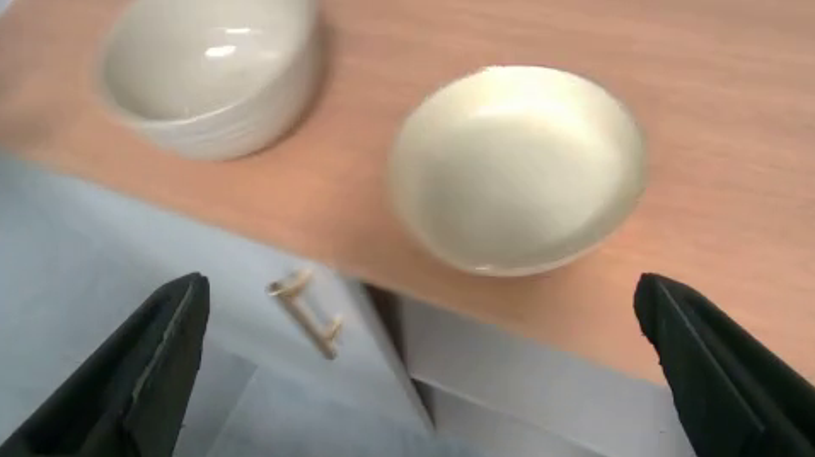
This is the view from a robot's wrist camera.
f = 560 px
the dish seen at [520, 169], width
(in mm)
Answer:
134 millimetres.
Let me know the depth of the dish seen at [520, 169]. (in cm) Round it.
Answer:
30 centimetres.
